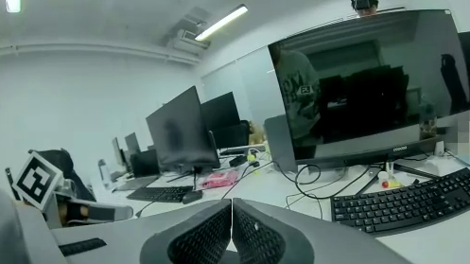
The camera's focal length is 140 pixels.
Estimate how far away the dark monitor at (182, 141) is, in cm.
75.0
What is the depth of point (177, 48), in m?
3.035
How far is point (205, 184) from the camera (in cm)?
64.9
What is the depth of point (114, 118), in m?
2.210
